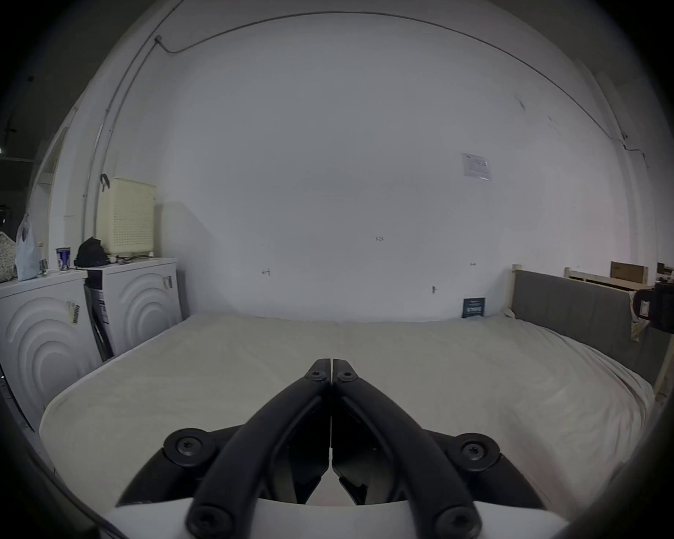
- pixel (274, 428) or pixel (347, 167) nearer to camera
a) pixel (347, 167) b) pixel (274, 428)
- b
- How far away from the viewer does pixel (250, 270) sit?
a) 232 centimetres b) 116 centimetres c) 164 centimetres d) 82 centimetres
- b
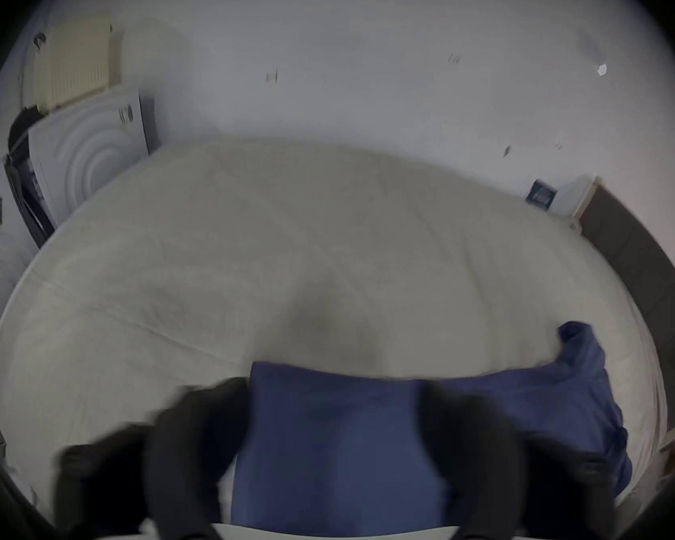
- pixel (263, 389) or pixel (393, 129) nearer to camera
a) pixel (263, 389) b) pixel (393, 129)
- a
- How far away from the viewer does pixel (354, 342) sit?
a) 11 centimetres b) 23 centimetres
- b
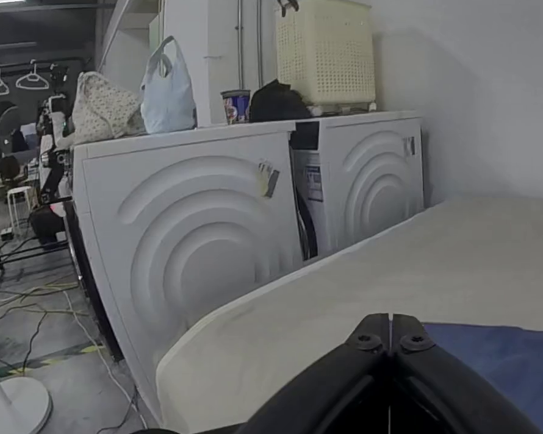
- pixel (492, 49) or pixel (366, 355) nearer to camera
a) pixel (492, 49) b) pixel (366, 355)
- b
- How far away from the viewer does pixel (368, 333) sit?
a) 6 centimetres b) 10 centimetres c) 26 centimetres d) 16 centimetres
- b
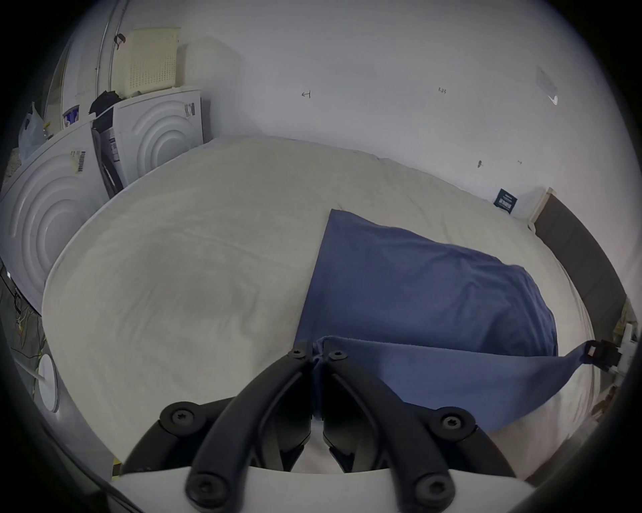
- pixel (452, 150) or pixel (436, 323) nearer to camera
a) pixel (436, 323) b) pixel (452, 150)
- a
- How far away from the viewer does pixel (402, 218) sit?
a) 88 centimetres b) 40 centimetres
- b
